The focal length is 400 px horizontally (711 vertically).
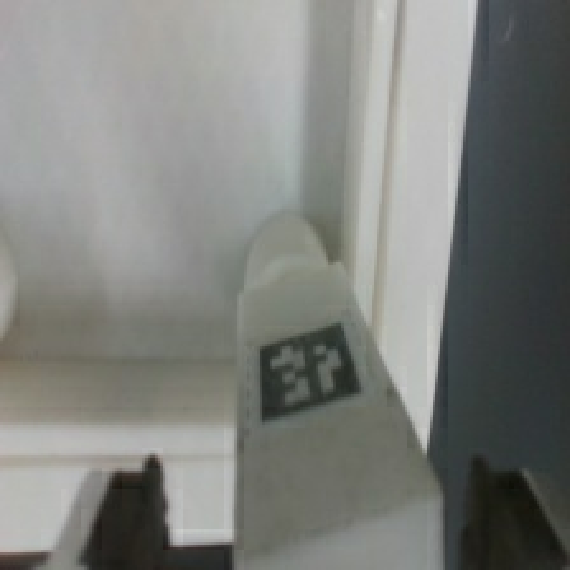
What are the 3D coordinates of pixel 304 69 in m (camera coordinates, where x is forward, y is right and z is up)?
(0.141, 0.005, 0.042)

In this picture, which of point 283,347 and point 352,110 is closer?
point 283,347

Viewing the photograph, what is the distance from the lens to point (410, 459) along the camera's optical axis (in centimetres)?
6.9

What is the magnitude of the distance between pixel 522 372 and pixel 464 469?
3.5cm

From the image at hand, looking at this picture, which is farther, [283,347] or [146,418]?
[146,418]

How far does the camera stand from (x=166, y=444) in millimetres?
139

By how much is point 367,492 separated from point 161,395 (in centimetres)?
10.1

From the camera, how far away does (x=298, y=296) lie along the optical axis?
4.35 inches

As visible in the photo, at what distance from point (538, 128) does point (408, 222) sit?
2.65 inches

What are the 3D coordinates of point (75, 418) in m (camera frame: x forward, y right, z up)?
(0.138, -0.073, -0.026)

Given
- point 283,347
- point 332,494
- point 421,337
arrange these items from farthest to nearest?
1. point 421,337
2. point 283,347
3. point 332,494

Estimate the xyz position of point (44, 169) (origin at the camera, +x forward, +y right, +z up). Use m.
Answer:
(0.142, -0.086, 0.022)

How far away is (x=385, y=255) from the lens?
0.422 ft

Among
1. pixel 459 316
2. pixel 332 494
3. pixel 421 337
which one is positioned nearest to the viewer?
pixel 332 494

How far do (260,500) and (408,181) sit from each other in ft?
0.258

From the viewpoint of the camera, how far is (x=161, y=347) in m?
0.160

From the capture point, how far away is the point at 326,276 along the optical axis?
11.5 cm

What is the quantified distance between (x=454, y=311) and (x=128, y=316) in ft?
0.431

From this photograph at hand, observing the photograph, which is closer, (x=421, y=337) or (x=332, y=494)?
(x=332, y=494)

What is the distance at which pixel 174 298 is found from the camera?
0.156 m

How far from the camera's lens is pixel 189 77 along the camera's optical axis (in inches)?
5.48

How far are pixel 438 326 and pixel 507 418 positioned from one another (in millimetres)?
72

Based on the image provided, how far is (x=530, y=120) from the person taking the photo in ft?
0.501
